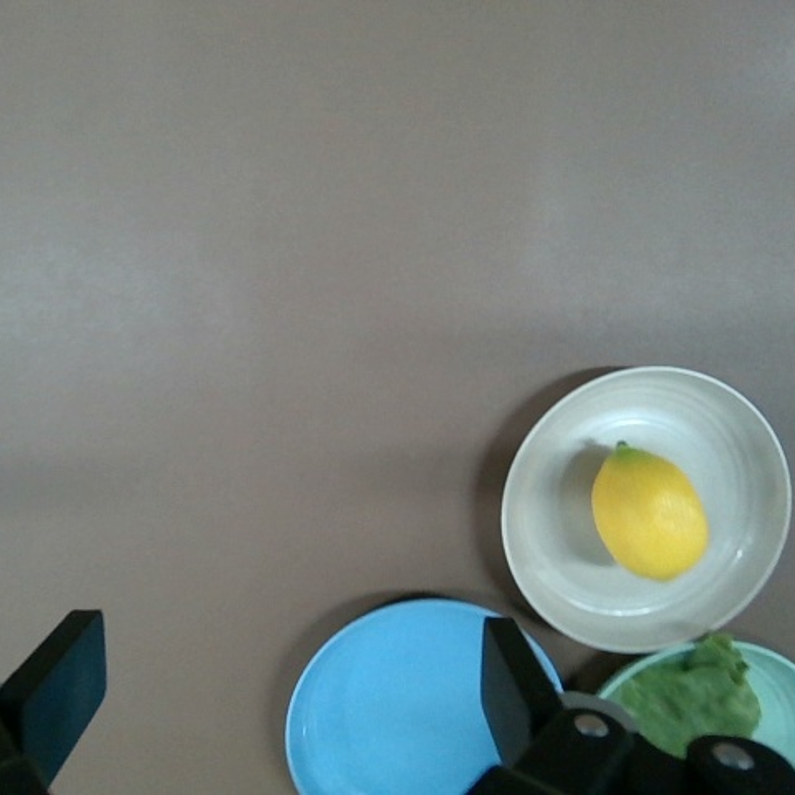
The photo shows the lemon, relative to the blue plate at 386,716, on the right.
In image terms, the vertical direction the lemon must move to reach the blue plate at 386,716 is down.
